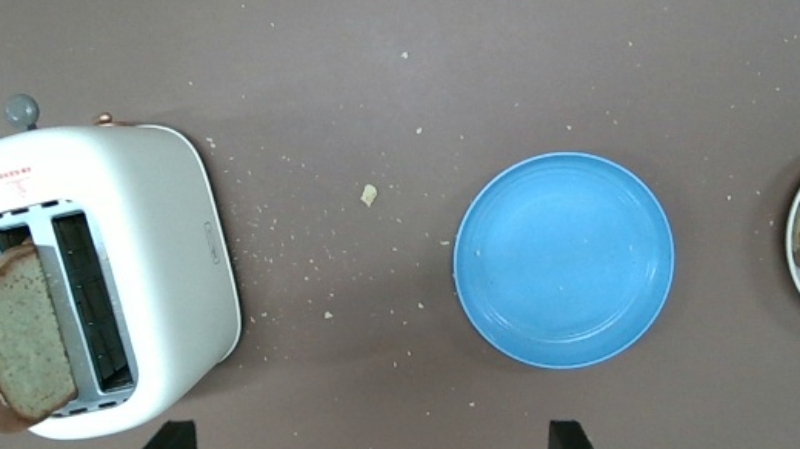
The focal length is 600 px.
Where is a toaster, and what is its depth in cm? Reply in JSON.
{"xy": [111, 200], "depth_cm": 40.4}
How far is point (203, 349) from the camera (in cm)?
47.2
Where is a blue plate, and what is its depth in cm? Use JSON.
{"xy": [563, 243], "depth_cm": 55.2}
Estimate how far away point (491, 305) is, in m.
0.557
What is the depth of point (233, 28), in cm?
54.5
